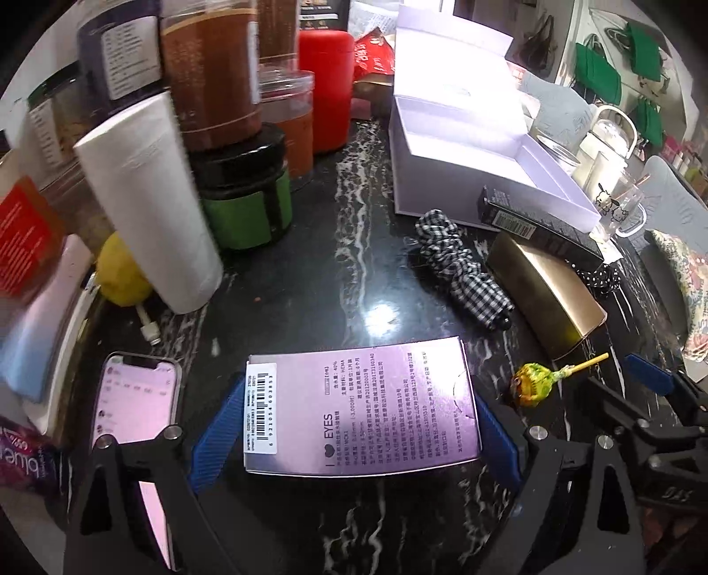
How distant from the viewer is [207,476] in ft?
0.207

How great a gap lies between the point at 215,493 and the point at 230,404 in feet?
0.220

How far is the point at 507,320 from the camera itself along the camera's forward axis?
154 millimetres

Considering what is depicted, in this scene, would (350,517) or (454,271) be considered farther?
(454,271)

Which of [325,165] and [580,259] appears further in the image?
[325,165]

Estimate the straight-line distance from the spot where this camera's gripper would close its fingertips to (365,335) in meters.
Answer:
0.033

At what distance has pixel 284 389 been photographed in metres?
0.098

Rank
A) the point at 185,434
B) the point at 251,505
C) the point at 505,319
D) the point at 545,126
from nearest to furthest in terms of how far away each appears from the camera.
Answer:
1. the point at 185,434
2. the point at 251,505
3. the point at 505,319
4. the point at 545,126

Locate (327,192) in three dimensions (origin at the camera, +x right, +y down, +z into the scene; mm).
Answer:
(-24, -100, 241)

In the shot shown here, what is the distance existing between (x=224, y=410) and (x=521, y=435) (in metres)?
0.101

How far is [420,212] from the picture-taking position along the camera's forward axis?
224 mm

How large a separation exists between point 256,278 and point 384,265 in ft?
0.296

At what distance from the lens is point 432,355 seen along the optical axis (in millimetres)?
100

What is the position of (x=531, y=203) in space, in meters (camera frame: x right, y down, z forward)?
(0.161, -0.087, 0.195)

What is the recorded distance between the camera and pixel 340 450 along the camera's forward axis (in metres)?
0.084

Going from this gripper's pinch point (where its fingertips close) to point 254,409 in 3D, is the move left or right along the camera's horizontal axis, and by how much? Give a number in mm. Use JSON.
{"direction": "left", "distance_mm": 38}

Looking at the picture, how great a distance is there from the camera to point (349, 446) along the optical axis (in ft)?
0.279

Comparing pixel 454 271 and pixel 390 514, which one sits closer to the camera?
pixel 390 514

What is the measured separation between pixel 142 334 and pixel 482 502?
0.235 metres

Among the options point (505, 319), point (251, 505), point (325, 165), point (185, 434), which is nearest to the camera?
point (185, 434)

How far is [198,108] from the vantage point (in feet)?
0.356

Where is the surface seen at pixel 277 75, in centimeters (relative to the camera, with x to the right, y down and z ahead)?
(-5.9, -17.7, 15.4)

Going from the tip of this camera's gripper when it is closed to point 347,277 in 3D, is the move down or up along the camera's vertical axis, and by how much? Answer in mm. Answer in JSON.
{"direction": "up", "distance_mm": 50}

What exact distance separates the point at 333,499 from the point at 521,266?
0.617 ft

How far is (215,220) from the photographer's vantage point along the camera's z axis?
0.535ft

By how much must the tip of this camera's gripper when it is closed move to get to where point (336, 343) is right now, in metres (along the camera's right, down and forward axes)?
(-0.009, -0.010, 0.026)

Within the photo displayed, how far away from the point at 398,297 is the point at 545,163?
0.320 metres
